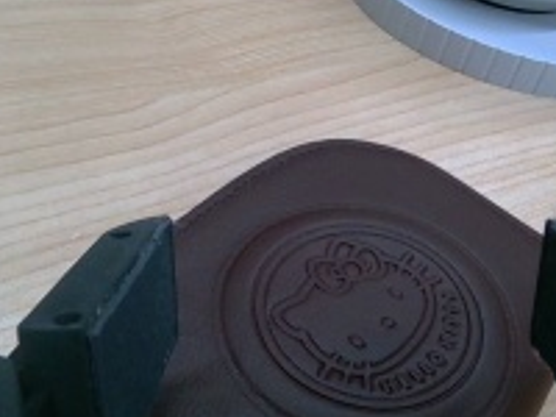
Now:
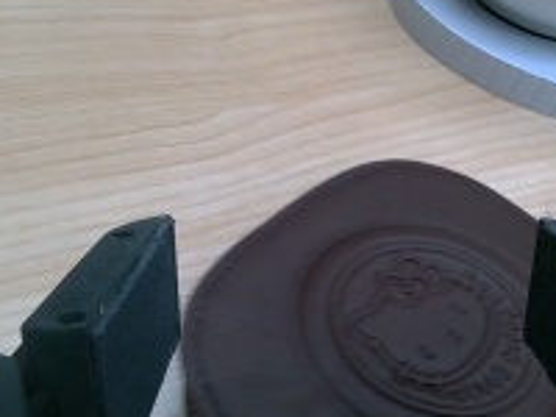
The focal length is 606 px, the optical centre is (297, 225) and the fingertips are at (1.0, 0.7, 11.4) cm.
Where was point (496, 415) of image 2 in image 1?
[427, 406]
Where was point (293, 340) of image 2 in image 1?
[213, 335]
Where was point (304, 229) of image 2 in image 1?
[232, 216]
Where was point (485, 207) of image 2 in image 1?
[429, 185]
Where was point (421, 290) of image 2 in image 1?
[354, 276]
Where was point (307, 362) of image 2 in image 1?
[226, 359]
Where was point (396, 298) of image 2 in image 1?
[326, 286]
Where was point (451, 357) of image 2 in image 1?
[383, 345]
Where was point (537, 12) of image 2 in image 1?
out of view
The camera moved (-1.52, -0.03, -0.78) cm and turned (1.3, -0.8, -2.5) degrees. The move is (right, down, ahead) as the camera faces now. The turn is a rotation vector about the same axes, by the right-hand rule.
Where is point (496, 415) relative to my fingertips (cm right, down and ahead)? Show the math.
In image 1: (427, 406)
Lens distortion: small
Corrected for the turn = (427, 406) rotated by (-1.3, 0.8, 2.5) degrees = (428, 427)
Disparity in x = 428 - 496 = -68 px
Pixels from centre = 428 - 297 = 131 px
Depth = (focal length * move right - pixels from centre * move ahead) / disparity = (606 * (-1.52) - 131 * (-0.78)) / (-68) = (-921.12 - (-102.18)) / (-68) = -818.94 / (-68) = 12.0 cm
Right of the camera = (x - centre x) * depth / focal length = (496 - 297) * 12.0 / 606 = 3.9 cm
Down from the camera = (y - centre y) * depth / focal length = (415 - 225) * 12.0 / 606 = 3.8 cm
From the fingertips = (right, down, depth) - fingertips = (3.9, 3.8, 12.0) - (1.0, 0.7, 11.4) = (2.9, 3.1, 0.6) cm
Is that point where the fingertips would close? no
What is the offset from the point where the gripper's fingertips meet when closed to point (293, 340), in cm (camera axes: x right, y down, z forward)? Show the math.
In image 1: (213, 335)
Lens distortion: small
Corrected for the turn = (213, 335) rotated by (-1.3, 0.8, 2.5) degrees = (216, 345)
Disparity in x = 216 - 293 = -77 px
Pixels from centre = 216 - 297 = -81 px
Depth = (focal length * move right - pixels from centre * move ahead) / disparity = (606 * (-1.52) - (-81) * (-0.78)) / (-77) = (-921.12 - 63.18) / (-77) = -984.3 / (-77) = 12.8 cm
Right of the camera = (x - centre x) * depth / focal length = (293 - 297) * 12.8 / 606 = -0.1 cm
Down from the camera = (y - centre y) * depth / focal length = (340 - 225) * 12.8 / 606 = 2.4 cm
From the fingertips = (right, down, depth) - fingertips = (-0.1, 2.4, 12.8) - (1.0, 0.7, 11.4) = (-1.1, 1.7, 1.4) cm
Is that point where the fingertips would close? no
